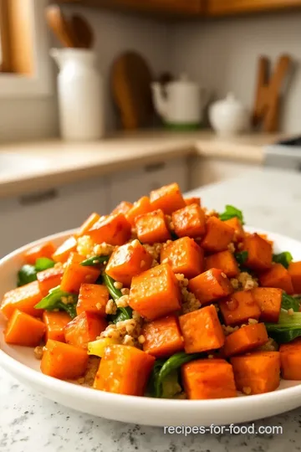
<question>Judging by the image, how wide do you think the white canister at 79,95 is?</question>
<answer>0.1 metres</answer>
